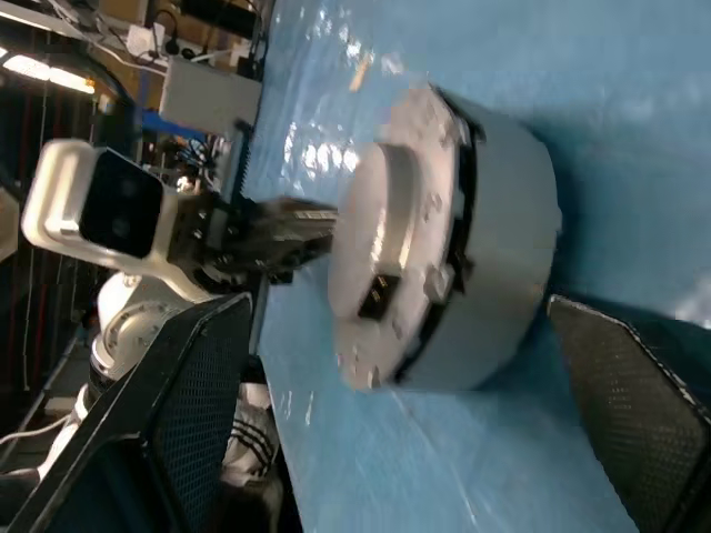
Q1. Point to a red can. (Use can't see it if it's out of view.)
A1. can't see it

Q2. farther from camera: pixel (222, 79) or pixel (397, 122)?
A2. Pixel (222, 79).

Q3. Find any motor housing. Give the pixel, then the depth in millimetres. (Use can't see it if it's out of view.)
A3. (499, 221), 98 mm

Q4. depth from camera for pixel (467, 419)
A4. Approx. 137 mm.

